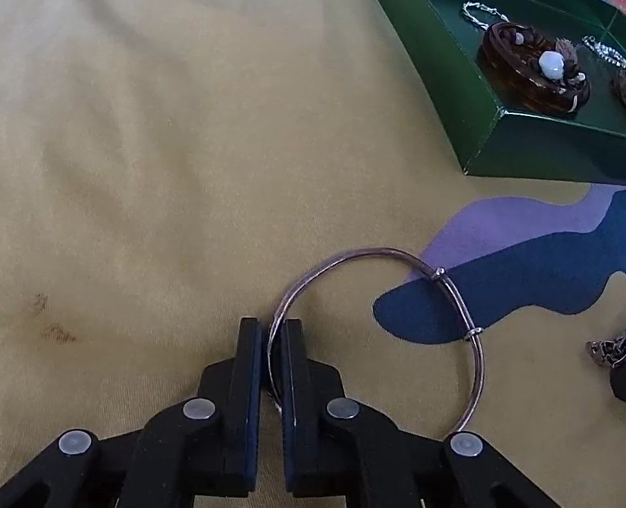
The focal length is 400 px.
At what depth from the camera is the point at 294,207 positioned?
0.451ft

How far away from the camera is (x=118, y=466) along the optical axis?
6.4 cm

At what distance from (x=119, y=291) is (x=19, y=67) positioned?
146 millimetres

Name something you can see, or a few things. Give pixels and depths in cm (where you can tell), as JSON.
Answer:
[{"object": "thin metal bangle", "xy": [359, 252]}, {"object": "tray", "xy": [586, 160], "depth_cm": 14.6}]

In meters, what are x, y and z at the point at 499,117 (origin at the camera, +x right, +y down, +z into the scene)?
(0.067, -0.046, 0.124)

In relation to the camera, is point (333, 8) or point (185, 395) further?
point (333, 8)

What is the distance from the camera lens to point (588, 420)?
0.110 metres

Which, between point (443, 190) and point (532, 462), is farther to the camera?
point (443, 190)

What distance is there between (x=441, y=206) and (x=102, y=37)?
18.3cm

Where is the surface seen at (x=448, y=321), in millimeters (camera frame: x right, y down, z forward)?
(44, 22, 124)

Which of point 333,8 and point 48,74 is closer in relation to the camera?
point 48,74

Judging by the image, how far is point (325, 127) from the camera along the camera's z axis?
0.505 ft

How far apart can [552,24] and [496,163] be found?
0.787 ft

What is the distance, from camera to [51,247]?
11.1 cm

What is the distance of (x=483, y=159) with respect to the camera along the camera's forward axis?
0.142 meters

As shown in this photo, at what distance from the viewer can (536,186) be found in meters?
0.152

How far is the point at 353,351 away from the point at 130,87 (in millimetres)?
141

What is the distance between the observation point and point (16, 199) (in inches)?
4.53
